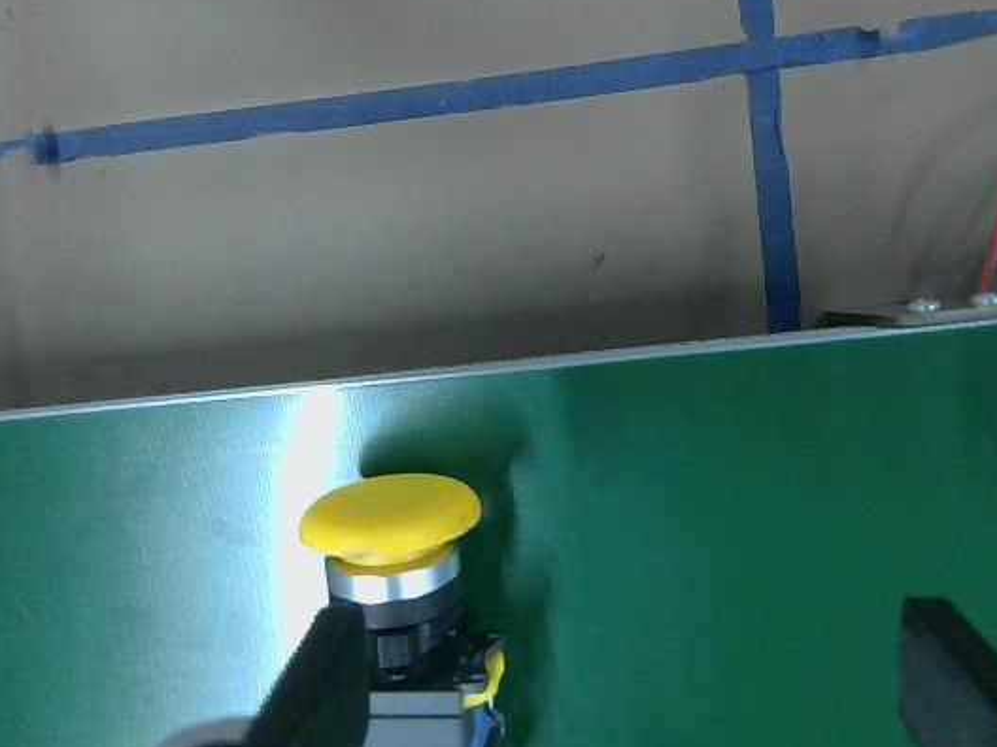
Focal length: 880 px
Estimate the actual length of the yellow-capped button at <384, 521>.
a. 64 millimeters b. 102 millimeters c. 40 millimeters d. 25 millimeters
c
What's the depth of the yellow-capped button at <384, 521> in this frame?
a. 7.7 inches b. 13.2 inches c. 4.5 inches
a
